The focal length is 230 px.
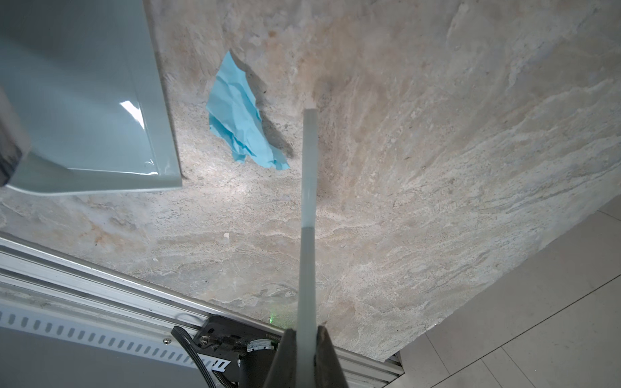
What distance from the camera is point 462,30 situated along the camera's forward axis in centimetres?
19.3

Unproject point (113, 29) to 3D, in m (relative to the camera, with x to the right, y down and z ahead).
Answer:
(-0.130, -0.101, 0.152)

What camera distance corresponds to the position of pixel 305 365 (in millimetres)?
74

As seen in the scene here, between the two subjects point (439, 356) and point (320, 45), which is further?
point (439, 356)

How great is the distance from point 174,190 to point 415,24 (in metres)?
0.236

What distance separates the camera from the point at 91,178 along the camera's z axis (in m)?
0.187

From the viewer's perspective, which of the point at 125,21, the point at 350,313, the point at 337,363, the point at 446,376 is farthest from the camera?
the point at 446,376

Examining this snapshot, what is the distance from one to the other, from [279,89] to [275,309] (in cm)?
25.5

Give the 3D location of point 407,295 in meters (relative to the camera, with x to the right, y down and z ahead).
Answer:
(0.144, 0.144, 0.337)

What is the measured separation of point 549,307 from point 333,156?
419mm

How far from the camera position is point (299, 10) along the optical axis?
0.168 metres

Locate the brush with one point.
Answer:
(308, 204)

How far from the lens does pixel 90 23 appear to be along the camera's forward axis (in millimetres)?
148

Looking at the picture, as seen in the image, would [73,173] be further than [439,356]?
No

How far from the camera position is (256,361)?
0.953 ft

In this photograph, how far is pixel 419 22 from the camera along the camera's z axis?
0.607ft

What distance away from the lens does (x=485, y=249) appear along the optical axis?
319 millimetres

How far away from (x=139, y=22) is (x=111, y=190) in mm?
128
